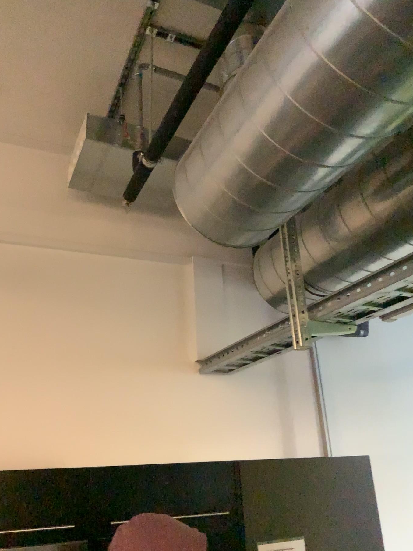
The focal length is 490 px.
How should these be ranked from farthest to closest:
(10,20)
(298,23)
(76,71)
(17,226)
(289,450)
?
1. (289,450)
2. (17,226)
3. (76,71)
4. (10,20)
5. (298,23)

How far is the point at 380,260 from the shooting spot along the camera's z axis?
1.80 meters

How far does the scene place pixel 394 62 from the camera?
2.97ft

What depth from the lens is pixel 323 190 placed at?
1696 mm

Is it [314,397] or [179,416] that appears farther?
[314,397]

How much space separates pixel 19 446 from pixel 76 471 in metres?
0.60

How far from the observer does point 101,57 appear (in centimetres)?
213

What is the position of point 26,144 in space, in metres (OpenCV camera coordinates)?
(-0.99, -0.72, 2.67)

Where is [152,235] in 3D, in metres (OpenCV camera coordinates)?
(-0.32, -0.23, 2.87)

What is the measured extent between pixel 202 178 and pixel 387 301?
0.77m

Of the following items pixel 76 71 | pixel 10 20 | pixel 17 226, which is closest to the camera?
pixel 10 20

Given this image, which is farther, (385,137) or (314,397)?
(314,397)

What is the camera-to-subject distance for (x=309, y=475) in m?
2.07

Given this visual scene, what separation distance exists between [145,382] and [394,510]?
171 cm

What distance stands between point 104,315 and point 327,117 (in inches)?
71.2

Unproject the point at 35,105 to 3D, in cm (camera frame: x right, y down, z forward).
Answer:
(-85, -84, 239)

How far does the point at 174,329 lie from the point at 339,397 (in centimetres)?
113

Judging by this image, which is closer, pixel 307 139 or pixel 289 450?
pixel 307 139

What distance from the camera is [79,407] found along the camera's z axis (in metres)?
2.35

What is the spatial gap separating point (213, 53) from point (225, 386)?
1.87 m

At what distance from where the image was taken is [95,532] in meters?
1.66

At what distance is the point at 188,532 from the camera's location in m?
1.27

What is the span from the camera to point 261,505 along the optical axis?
1934 mm
